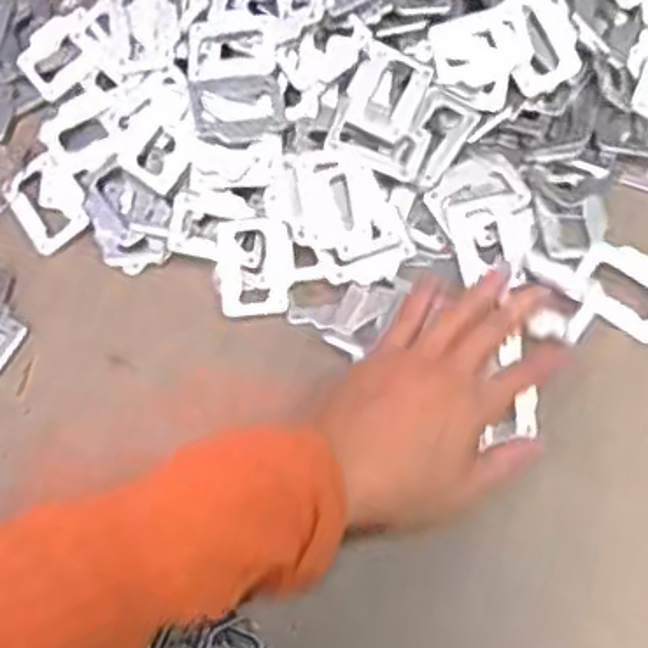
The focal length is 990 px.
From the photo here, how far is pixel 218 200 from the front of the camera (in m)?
0.53

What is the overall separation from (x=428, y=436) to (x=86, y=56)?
0.30 metres

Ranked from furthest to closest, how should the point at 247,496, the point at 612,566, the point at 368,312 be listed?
the point at 368,312, the point at 612,566, the point at 247,496

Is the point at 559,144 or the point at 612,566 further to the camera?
the point at 559,144

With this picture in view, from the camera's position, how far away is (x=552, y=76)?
1.769 ft

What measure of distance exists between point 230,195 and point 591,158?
0.20 m

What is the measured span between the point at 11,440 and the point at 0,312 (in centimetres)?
6.9

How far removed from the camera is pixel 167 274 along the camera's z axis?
20.73 inches

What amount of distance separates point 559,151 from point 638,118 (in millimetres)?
51

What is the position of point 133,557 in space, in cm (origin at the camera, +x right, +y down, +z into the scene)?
(-7.1, 8.7, 37.0)

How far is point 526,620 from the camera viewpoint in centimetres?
45.3

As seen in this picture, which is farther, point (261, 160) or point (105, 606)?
point (261, 160)

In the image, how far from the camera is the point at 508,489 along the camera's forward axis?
473 mm

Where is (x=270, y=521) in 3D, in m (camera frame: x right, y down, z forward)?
(-0.022, 0.079, 0.401)

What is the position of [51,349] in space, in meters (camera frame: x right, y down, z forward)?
(-0.141, 0.013, 0.513)

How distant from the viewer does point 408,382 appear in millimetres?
460

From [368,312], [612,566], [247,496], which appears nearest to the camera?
[247,496]

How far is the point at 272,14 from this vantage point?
1.770ft

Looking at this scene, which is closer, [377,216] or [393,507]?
[393,507]

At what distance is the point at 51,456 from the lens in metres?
0.49

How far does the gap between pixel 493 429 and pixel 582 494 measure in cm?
5.2

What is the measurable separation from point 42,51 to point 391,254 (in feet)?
0.77

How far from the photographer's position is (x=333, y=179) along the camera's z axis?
0.52 meters
